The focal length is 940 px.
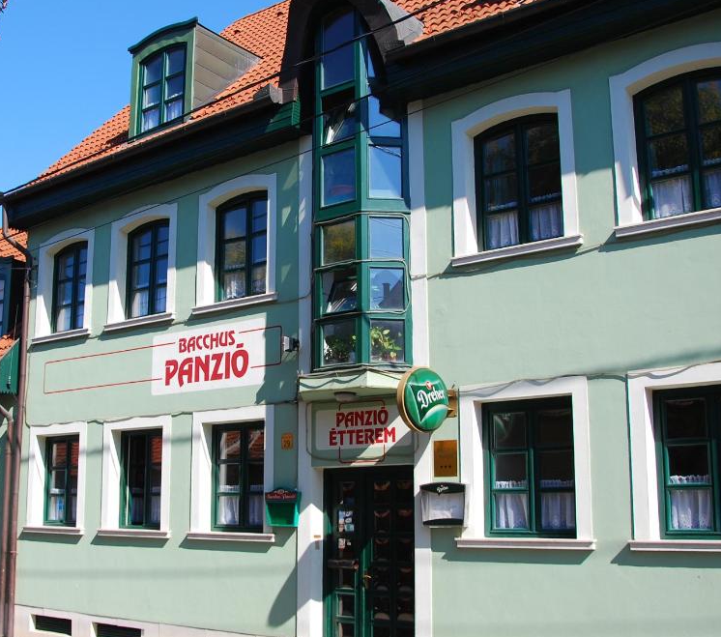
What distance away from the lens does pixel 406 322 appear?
38.0 ft

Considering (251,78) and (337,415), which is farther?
(251,78)

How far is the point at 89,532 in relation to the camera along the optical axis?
588 inches

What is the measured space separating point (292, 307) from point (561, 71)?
15.2ft

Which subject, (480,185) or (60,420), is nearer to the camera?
(480,185)

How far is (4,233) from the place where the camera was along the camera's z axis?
662 inches

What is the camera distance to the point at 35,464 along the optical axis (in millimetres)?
16075

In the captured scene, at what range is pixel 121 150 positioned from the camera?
15168 millimetres

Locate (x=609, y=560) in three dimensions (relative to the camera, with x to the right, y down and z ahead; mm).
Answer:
(2550, 2477, 9650)

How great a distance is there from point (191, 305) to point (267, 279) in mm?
1526

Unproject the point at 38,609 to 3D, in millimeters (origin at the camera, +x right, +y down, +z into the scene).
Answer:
(-5358, 4836, 15485)

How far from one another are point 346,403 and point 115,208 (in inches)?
241

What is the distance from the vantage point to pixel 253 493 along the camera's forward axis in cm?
1313

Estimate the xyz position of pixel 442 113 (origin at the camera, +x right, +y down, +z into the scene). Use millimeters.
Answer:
(1013, -2543, 11750)

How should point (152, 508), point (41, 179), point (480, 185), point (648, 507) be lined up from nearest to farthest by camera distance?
point (648, 507) → point (480, 185) → point (152, 508) → point (41, 179)

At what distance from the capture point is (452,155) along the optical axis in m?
11.5

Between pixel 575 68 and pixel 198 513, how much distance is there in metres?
7.85

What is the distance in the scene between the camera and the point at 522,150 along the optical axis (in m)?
11.2

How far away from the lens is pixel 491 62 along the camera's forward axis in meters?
11.1

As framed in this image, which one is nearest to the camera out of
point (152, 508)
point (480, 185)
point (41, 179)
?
point (480, 185)

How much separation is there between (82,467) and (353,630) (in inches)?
227

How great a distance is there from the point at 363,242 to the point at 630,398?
3.81m

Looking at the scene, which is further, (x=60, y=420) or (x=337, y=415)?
(x=60, y=420)
